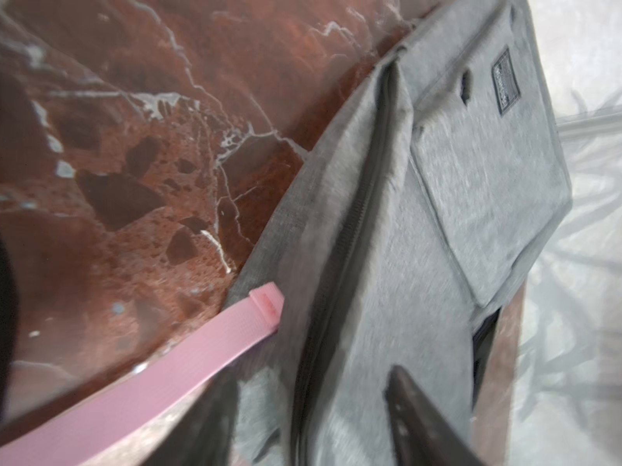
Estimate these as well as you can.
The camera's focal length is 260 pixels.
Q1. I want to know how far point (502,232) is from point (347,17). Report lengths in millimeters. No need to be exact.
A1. 237 millimetres

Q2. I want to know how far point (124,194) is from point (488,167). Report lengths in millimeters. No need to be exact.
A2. 269 millimetres

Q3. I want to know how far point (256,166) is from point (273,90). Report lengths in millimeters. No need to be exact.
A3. 45 millimetres

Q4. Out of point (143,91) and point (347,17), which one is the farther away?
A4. Point (347,17)

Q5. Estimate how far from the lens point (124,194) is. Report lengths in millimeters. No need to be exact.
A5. 117 millimetres

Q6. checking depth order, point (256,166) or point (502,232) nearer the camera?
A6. Point (256,166)

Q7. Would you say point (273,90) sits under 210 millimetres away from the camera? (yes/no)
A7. Yes

